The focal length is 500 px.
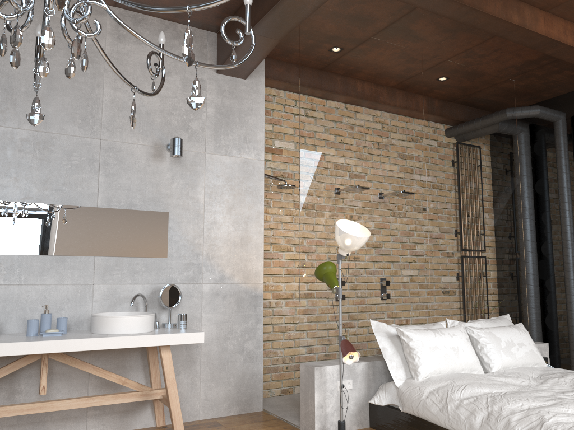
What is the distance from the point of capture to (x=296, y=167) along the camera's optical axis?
5.28m

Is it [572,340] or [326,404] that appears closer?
[326,404]

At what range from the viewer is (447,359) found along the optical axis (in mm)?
3759

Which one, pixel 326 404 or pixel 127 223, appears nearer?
pixel 326 404

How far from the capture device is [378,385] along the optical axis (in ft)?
12.9

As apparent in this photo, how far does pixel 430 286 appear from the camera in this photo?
4.61 meters

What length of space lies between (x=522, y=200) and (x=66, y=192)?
16.9 ft

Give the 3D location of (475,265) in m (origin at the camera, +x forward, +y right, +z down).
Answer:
(4.95, 1.88, 0.50)

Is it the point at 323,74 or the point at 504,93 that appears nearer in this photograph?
the point at 323,74

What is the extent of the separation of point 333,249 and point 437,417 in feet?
4.87

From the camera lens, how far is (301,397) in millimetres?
3801

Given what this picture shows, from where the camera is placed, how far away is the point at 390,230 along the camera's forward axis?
14.6 ft

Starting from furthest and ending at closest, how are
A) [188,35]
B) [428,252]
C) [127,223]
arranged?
[428,252]
[127,223]
[188,35]

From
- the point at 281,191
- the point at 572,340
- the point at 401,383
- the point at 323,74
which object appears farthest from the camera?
the point at 572,340

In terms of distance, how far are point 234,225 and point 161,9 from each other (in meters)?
2.97

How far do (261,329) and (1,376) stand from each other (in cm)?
202

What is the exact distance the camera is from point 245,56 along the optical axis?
1.99m

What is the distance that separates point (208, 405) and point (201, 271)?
1.10m

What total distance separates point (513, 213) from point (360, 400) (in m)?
2.80

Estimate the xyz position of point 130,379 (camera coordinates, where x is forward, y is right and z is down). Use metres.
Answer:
(3.59, -1.13, 1.19)

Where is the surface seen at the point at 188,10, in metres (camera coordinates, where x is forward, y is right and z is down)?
(1.49, -0.30, -0.61)

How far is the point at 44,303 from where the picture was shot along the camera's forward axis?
3.59 metres

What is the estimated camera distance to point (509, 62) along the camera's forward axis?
5131 millimetres
